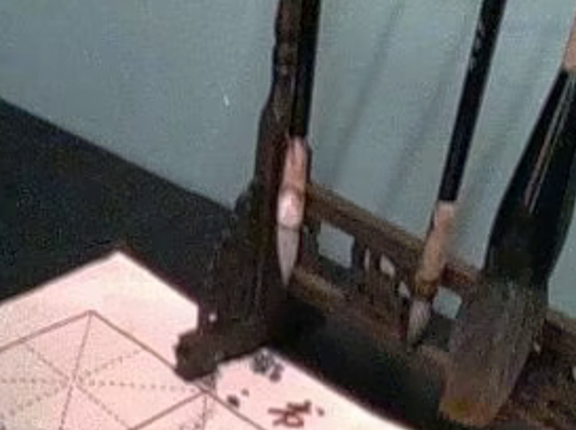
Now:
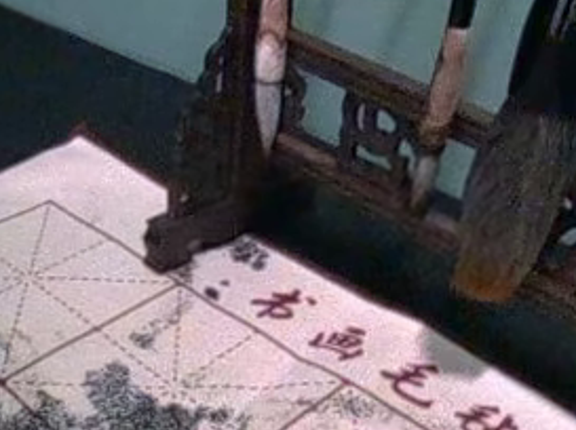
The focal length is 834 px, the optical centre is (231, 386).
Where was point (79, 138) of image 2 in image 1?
[119, 254]
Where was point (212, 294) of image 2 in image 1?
[233, 402]
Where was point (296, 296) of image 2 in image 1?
[307, 406]
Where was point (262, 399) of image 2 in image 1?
out of view
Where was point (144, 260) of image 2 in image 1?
[174, 369]
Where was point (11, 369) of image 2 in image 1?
out of view
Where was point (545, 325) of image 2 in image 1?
out of view
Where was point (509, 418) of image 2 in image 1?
out of view
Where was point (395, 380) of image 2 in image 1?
out of view
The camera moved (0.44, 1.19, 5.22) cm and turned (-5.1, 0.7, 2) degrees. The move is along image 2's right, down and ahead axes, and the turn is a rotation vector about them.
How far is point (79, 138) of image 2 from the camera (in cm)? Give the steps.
Match in image 1: (119, 254)
Lens distortion: small
Corrected for the turn = (119, 254) rotated by (5.1, -0.7, -2) degrees = (101, 181)
Shift in y = 181 - 138 = 43 px
Pixels from centre = 181 - 386 = -205 px
Depth = (focal length · move down - pixels from centre · move ahead) / shift = (834 · 1.19 - (-205) · 5.22) / 43 = (992.46 - (-1070.1)) / 43 = 2062.56 / 43 = 48.0 cm
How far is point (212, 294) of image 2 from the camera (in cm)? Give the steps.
Match in image 1: (233, 402)
Lens distortion: small
Corrected for the turn = (233, 402) rotated by (5.1, -0.7, -2) degrees = (222, 328)
Shift in y = 328 - 294 = 34 px
Pixels from centre = 328 - 386 = -58 px
Depth = (focal length · move down - pixels from centre · move ahead) / shift = (834 · 1.19 - (-58) · 5.22) / 34 = (992.46 - (-302.76)) / 34 = 1295.22 / 34 = 38.1 cm
